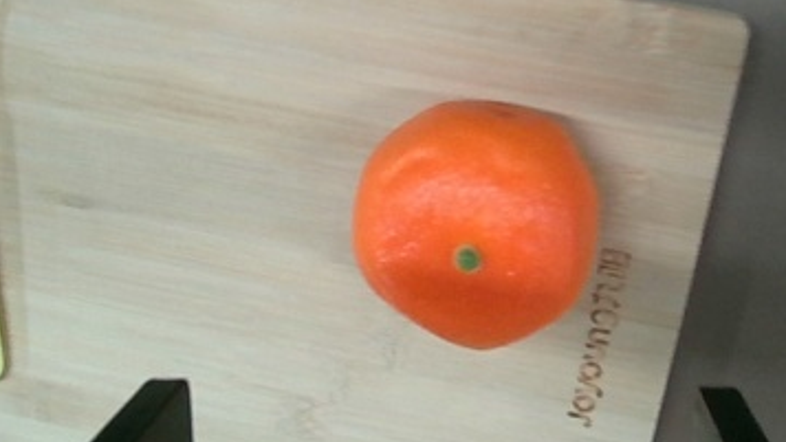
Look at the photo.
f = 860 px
How wide is the small round bright orange fruit at pixel [472, 221], for grasping purposes? Answer in cm. Answer: It measures about 7 centimetres.
How far does the pale wooden cutting board at pixel [230, 236] lie from the point of view of this shot? Answer in cm. Answer: The depth is 31 centimetres.
Give me the depth of the small round bright orange fruit at pixel [472, 221]. Answer in cm. Answer: The depth is 24 centimetres.
